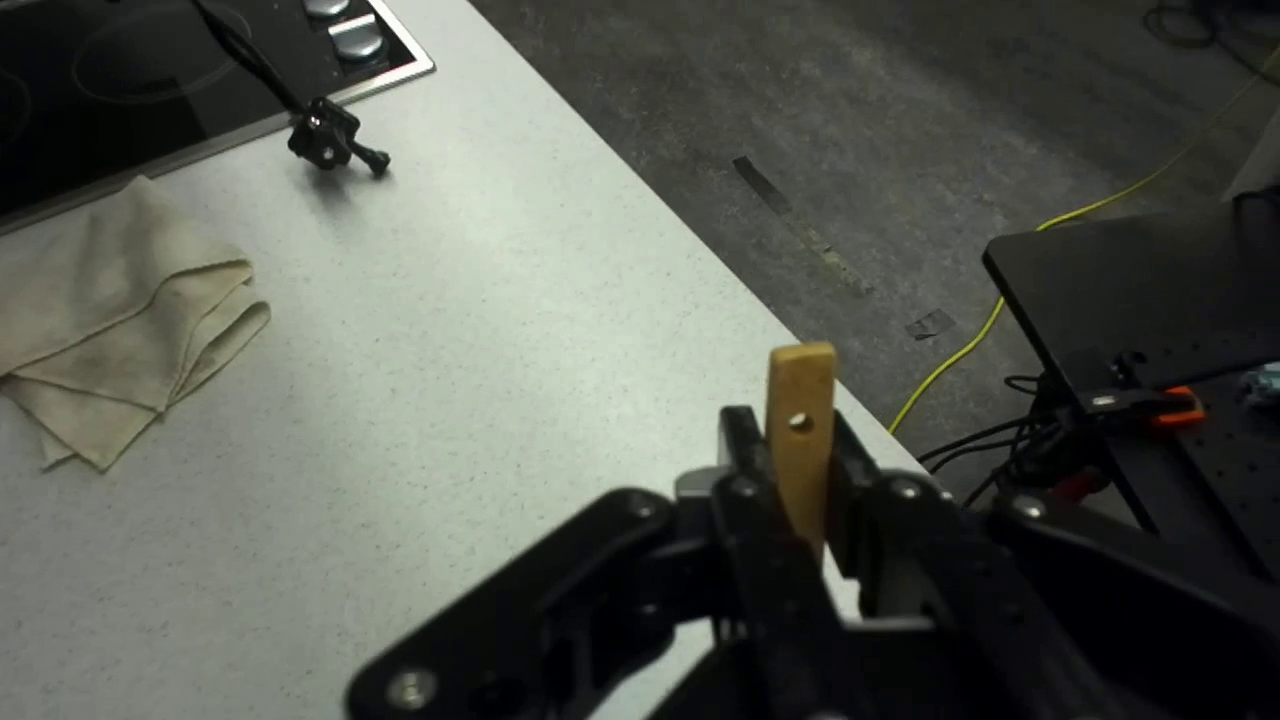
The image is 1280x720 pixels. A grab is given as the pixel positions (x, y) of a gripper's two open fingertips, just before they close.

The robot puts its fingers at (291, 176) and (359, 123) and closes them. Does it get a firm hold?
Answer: Yes

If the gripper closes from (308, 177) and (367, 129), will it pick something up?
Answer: Yes

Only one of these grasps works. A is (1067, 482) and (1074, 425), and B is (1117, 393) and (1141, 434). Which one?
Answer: B

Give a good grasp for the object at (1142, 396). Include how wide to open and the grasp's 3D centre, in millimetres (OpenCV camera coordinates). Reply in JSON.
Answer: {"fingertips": [[1100, 382], [1140, 446]], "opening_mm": 56, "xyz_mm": [357, 39, 549]}

